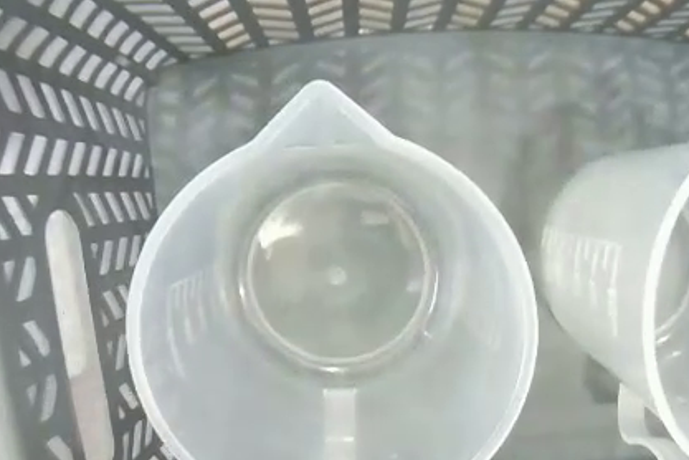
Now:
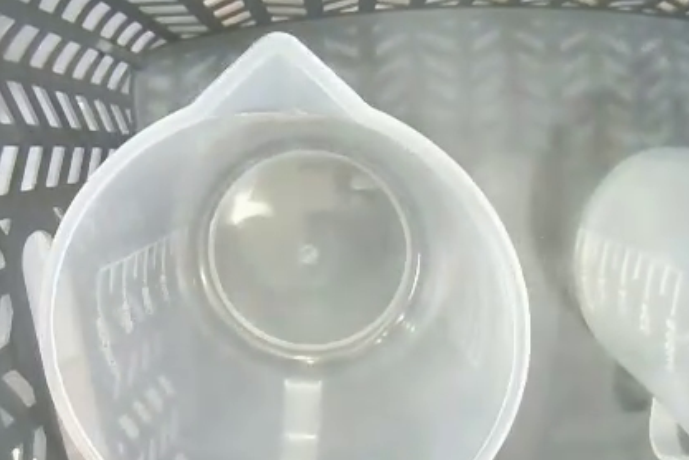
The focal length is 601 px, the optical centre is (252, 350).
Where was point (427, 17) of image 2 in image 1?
[406, 41]
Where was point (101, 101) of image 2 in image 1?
[118, 110]
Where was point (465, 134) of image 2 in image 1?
[440, 145]
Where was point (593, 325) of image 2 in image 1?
[560, 316]
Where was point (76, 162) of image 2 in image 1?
[96, 159]
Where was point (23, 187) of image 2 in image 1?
[51, 173]
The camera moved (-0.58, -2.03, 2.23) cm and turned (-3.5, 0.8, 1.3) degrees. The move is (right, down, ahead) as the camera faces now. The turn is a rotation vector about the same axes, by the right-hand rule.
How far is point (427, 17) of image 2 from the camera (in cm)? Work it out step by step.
In image 1: (406, 41)
Lens distortion: too large to triangulate
Depth: about 18.2 cm
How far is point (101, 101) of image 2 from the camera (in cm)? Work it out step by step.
In image 1: (118, 110)
Lens distortion: too large to triangulate
Depth: about 17.8 cm
